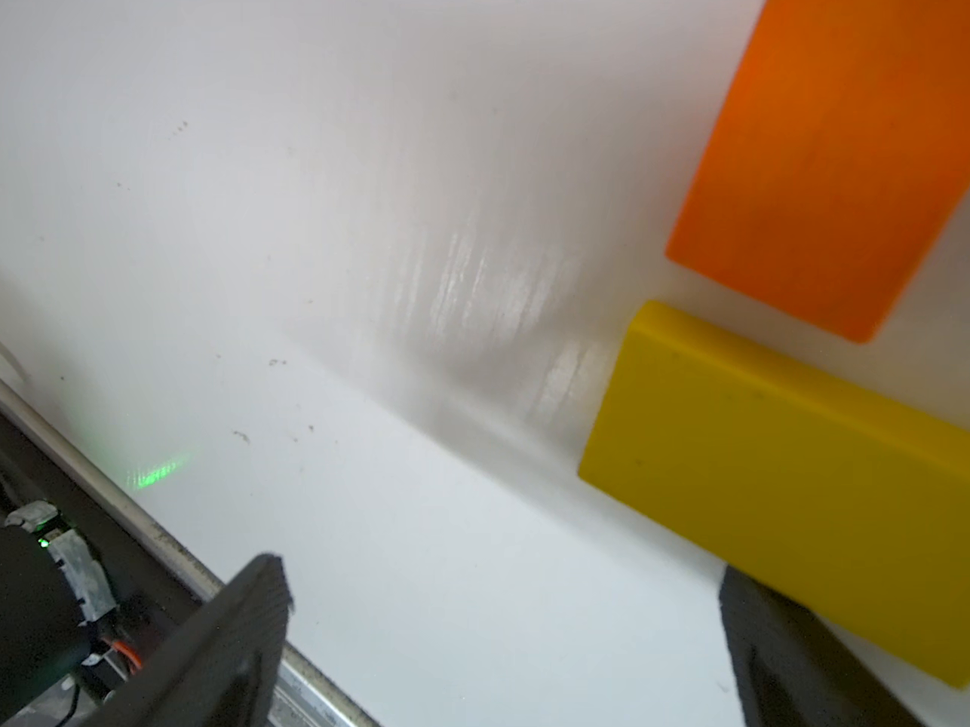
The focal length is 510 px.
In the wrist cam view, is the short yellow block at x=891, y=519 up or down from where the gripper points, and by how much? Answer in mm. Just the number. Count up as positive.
+33
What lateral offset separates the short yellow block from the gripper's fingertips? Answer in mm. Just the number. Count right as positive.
+54
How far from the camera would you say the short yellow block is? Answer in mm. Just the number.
69
